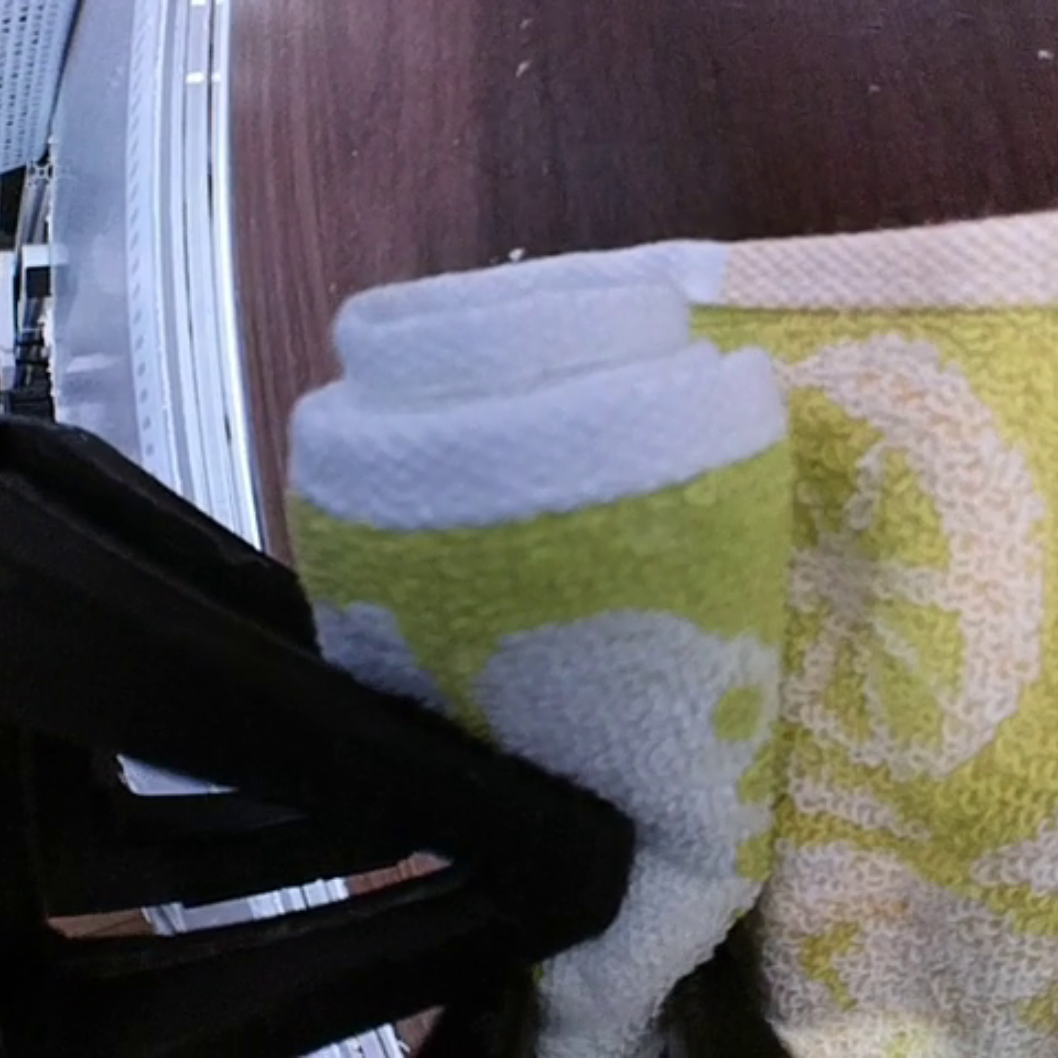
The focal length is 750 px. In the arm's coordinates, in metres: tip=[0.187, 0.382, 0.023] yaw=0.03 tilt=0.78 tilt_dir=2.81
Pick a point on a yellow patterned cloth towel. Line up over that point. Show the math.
Yellow patterned cloth towel: at (1030, 627)
Going straight down, the gripper lands at: (666, 878)
Offset right in the picture ≈ 0.047 m
Offset up in the picture ≈ 0.050 m
Picture right, in the arm's axes = (cos(yaw), sin(yaw)) = (cos(0.03), sin(0.03)) = (1.000, 0.030)
Picture up, in the arm's axes = (-sin(yaw), cos(yaw)) = (-0.030, 1.000)
Move = offset right × picture right + offset up × picture up = 0.047 × (1.000, 0.030) + 0.050 × (-0.030, 1.000) = (0.045, 0.051) m
Goal = tip + move = (0.187, 0.382) + (0.045, 0.051) = (0.232, 0.433) m
Distance to move = √(0.045² + 0.051²) = 0.068 m
Lined up already (within 0.02 m)? 0.068 ≥ 0.02, so no
